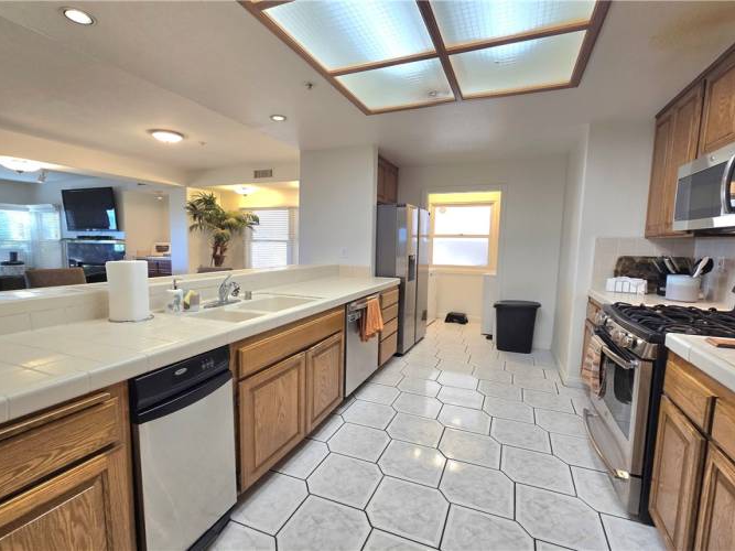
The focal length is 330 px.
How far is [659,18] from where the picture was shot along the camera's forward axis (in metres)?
1.51

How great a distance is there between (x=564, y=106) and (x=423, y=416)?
8.25 feet

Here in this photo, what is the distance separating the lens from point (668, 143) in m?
2.42

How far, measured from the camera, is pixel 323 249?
3.85 m

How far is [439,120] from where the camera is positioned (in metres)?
2.81

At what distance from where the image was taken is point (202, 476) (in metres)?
1.28

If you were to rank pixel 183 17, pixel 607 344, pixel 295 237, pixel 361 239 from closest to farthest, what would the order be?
pixel 183 17 → pixel 607 344 → pixel 361 239 → pixel 295 237

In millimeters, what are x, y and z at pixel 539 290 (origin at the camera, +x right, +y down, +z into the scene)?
(2130, 184, 4126)

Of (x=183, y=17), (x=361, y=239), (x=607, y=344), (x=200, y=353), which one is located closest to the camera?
(x=200, y=353)

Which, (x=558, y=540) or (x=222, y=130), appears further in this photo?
(x=222, y=130)

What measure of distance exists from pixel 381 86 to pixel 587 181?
1.91m

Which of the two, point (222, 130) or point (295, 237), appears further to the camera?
point (295, 237)

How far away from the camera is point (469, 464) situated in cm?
190

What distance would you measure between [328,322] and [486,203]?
3945mm

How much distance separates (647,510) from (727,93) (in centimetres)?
218

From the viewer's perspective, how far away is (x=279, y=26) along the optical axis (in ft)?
5.34

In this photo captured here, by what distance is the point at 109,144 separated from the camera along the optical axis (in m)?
4.46

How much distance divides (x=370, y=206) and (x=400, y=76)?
156cm

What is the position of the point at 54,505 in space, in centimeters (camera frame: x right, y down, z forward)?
(-83, 61, 87)

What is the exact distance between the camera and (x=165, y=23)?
1590 mm

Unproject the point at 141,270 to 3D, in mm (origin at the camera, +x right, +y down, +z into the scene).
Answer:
(-1058, -23, 1543)

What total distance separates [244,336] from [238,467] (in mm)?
611

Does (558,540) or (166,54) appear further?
(166,54)
